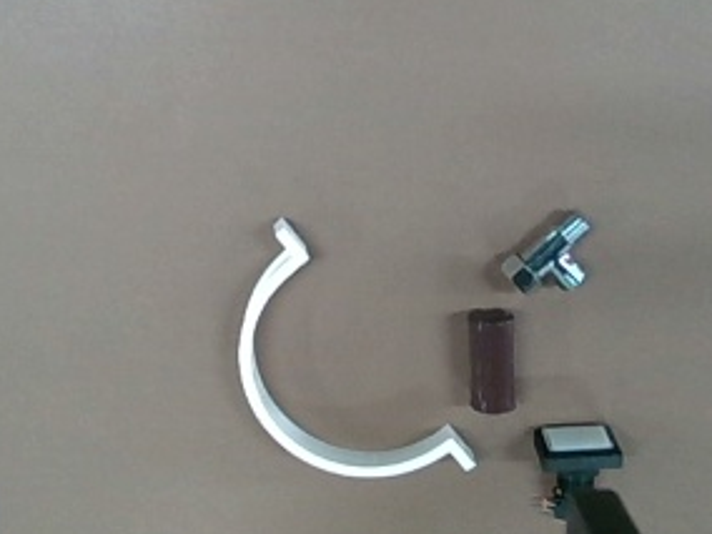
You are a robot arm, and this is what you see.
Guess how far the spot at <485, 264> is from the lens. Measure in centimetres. 62.4 centimetres
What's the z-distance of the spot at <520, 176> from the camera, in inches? 24.0 inches
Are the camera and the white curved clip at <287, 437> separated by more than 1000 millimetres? No
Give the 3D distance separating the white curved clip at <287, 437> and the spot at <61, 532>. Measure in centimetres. 17.1 centimetres
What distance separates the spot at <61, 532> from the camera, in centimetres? 66.4 centimetres
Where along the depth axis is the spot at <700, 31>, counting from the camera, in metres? 0.590 metres
